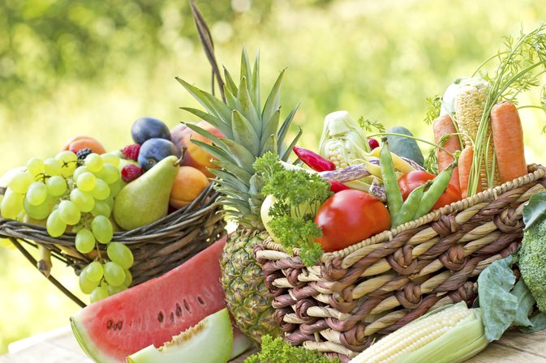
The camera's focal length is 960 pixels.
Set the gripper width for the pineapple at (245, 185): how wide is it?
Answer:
0.092 metres.
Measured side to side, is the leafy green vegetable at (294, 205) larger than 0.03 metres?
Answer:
Yes.
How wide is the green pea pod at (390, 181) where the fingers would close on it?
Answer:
0.016 metres.
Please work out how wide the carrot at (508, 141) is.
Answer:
0.032 metres.
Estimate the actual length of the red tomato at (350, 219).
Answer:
0.079 metres.
